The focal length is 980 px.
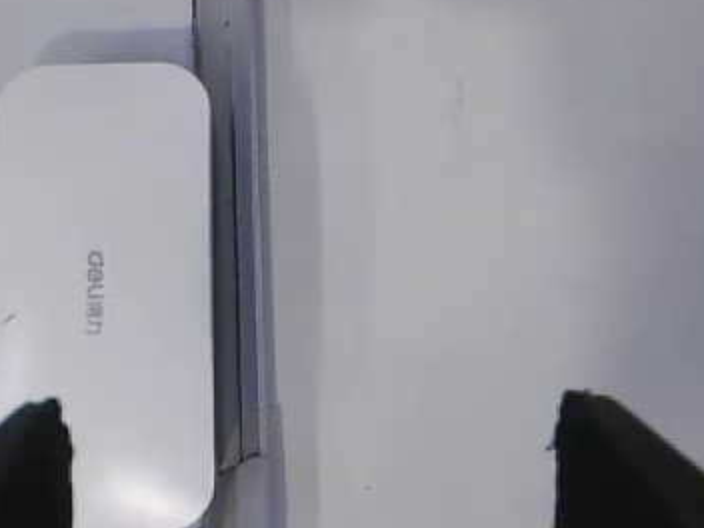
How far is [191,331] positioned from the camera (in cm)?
26.4

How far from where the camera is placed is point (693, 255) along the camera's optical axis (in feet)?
1.030

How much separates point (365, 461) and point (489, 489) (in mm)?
39

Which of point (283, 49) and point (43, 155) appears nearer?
point (43, 155)

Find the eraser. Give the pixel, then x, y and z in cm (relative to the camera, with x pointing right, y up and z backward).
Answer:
(105, 323), at (-6.7, -1.6, -26.3)

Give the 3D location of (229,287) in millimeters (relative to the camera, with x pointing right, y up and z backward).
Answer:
(-38, -7, -298)

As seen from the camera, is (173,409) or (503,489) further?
(503,489)

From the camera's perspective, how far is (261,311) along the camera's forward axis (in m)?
0.300

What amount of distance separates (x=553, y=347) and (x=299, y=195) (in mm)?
93

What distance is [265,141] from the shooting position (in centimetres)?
31.2

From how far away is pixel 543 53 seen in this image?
31.9 cm

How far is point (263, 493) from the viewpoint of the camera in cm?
28.6

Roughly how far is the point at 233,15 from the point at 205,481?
14.3 cm

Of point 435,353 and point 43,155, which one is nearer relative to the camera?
point 43,155

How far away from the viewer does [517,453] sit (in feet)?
1.005

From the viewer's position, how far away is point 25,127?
10.76 inches

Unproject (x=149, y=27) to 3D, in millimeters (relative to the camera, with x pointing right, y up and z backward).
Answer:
(-63, 74, -304)

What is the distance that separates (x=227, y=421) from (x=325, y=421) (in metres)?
0.033
